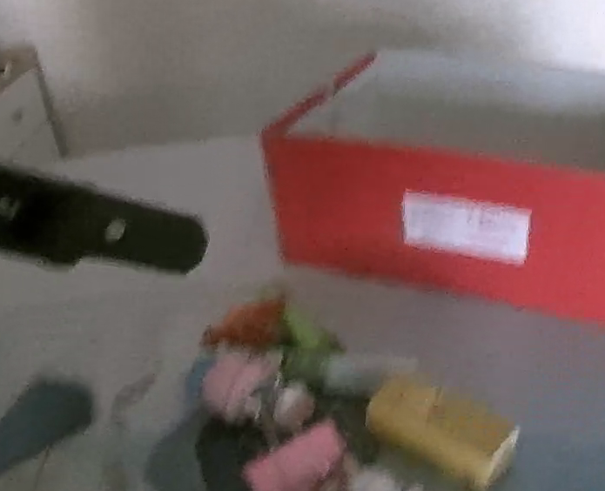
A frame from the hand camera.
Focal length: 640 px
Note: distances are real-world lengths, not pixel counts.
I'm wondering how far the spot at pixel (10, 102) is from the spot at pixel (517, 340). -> They're about 44.6 inches apart.
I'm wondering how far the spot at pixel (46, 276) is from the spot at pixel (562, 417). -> They're about 15.9 inches apart.
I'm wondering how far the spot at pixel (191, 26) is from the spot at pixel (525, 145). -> They're about 35.7 inches apart.
